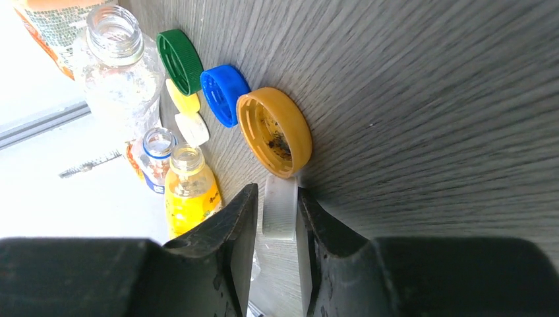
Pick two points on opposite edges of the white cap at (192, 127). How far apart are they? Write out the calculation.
Physical size ≈ 2.6 cm
Opposite edges: (186, 115), (201, 144)
Size in the image = √((201 - 186)² + (144 - 115)²) = 33 px
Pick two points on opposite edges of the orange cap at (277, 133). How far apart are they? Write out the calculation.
Physical size ≈ 3.7 cm
Opposite edges: (251, 92), (300, 168)
Size in the image = √((300 - 251)² + (168 - 92)²) = 90 px
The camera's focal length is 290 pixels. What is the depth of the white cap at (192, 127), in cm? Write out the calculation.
Distance from the camera = focal length · physical size / size in the image = 290 · 2.6 / 33 = 22.8 cm
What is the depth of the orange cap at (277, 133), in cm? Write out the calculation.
Distance from the camera = focal length · physical size / size in the image = 290 · 3.7 / 90 = 11.9 cm
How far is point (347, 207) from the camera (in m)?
0.12
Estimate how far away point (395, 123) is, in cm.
8.0
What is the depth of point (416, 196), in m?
0.09
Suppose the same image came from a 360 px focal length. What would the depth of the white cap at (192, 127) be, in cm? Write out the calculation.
Distance from the camera = focal length · physical size / size in the image = 360 · 2.6 / 33 = 28.4 cm
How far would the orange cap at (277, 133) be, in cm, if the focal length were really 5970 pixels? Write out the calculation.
Distance from the camera = focal length · physical size / size in the image = 5970 · 3.7 / 90 = 245.4 cm
